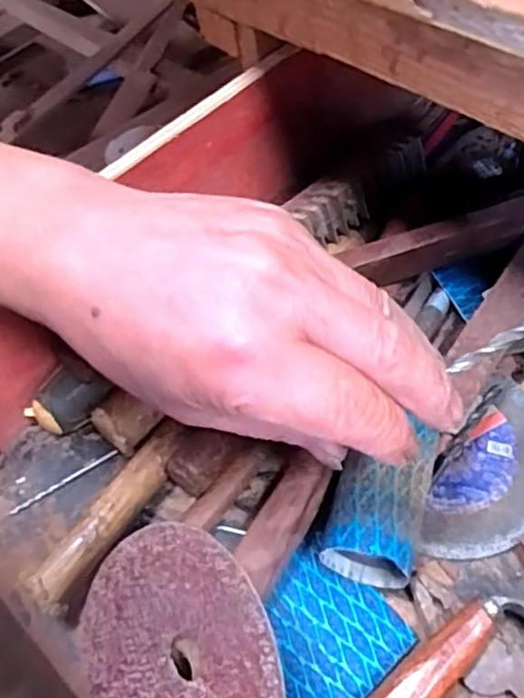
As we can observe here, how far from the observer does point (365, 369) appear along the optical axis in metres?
0.209

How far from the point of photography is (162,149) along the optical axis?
314mm

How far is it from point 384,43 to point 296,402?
17.5 centimetres

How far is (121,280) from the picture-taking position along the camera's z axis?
0.684ft

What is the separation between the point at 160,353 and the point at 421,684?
0.526ft

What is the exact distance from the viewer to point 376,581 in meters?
0.290

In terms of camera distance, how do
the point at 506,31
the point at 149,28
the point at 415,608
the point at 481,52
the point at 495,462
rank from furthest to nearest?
the point at 149,28, the point at 495,462, the point at 415,608, the point at 481,52, the point at 506,31

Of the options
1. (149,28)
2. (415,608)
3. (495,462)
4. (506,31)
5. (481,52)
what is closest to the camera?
(506,31)

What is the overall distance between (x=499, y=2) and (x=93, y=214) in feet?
0.508

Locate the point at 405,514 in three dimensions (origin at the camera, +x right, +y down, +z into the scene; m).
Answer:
(0.059, 0.067, 0.273)

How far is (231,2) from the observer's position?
325 millimetres

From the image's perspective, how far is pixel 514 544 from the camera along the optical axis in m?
0.295

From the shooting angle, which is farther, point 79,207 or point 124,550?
point 124,550

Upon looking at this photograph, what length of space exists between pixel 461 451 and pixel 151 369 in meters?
0.178

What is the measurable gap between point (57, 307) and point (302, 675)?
17.6 cm

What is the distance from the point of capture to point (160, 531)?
26.2cm

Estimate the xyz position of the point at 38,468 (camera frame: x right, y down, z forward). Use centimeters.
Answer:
(-11.2, 5.9, 34.6)

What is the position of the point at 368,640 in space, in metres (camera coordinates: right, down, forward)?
(0.044, 0.118, 0.278)

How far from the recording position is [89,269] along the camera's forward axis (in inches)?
8.40

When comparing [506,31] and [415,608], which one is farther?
[415,608]

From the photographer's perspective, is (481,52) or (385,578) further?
(385,578)

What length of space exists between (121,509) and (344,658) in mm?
113

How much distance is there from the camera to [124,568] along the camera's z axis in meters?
0.271
